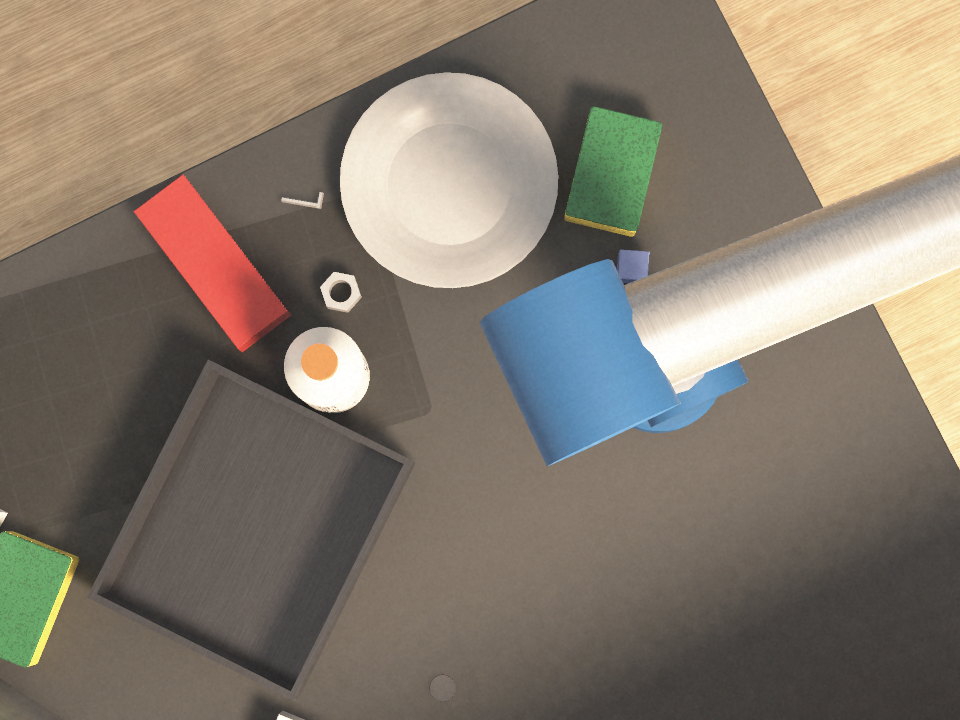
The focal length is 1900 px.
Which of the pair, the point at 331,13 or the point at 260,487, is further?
the point at 331,13

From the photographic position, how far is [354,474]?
170.6 cm

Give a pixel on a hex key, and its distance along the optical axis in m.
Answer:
(304, 202), 1.727 m

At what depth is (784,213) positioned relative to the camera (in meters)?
1.73

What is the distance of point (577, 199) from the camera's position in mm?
1697

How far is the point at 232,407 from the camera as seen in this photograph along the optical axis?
5.614 ft

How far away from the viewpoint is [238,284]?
5.542ft

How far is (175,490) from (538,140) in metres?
0.45

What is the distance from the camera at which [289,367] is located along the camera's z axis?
5.282 feet

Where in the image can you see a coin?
(442,688)

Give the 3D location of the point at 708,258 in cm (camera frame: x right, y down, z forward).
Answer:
(13.9, -6.2, 115.9)

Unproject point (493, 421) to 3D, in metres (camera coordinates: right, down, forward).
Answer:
(0.012, 0.055, 1.714)

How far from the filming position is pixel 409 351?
1.72 metres

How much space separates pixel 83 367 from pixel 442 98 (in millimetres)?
406

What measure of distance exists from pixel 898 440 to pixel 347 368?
50.5 centimetres

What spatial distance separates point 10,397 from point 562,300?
2.546ft

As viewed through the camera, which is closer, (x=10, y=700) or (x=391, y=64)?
(x=10, y=700)

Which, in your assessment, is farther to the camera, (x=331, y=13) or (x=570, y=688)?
(x=331, y=13)

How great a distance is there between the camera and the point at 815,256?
116.1 centimetres
